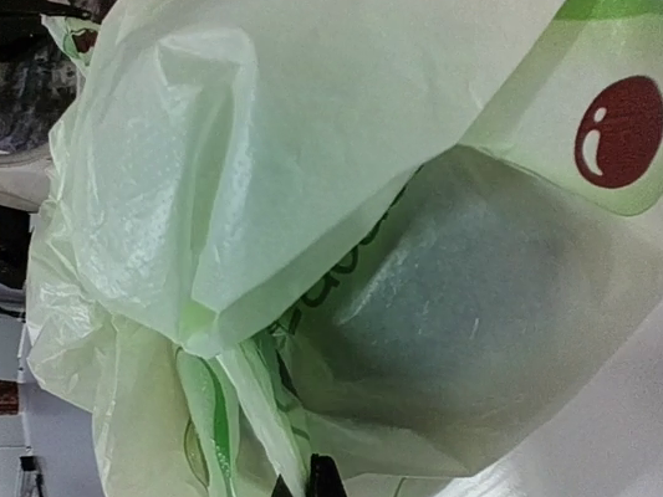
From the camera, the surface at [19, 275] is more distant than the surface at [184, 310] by 27.3 cm.
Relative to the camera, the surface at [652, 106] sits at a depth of 11.4 cm.
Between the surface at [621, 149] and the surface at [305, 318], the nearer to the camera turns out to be the surface at [621, 149].
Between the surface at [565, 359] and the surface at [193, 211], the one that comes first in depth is the surface at [193, 211].
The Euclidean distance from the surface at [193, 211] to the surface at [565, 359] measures 12.8 cm.
